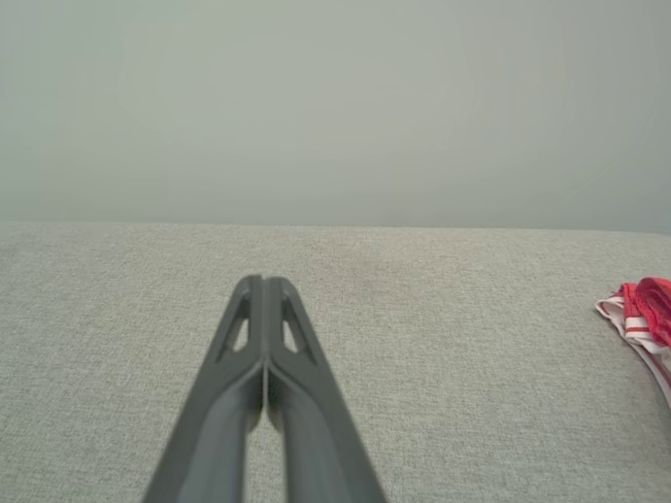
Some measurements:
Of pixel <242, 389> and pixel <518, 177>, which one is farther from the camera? pixel <518, 177>
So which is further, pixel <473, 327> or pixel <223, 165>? pixel <223, 165>
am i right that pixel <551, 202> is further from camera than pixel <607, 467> Yes
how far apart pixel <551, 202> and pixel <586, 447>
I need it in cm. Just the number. 47
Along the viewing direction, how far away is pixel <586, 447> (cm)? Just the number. 26
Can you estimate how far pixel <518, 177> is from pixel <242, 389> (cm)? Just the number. 65
